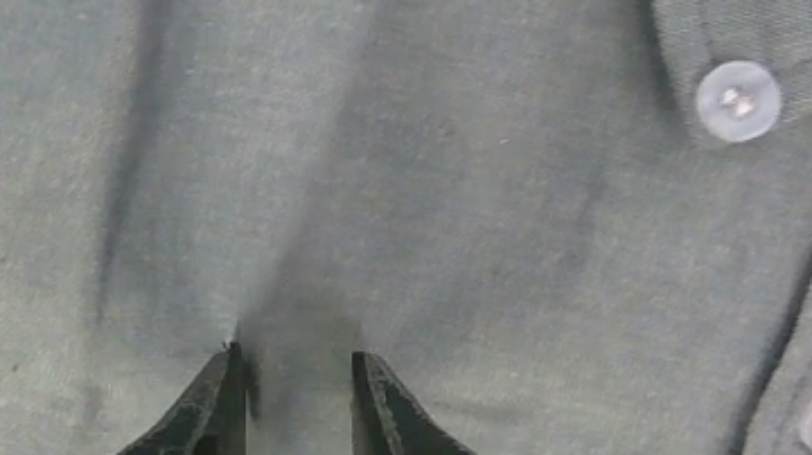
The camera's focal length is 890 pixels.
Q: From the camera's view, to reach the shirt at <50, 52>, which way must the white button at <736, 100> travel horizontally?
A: left
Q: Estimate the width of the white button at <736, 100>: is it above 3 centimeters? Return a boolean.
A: false
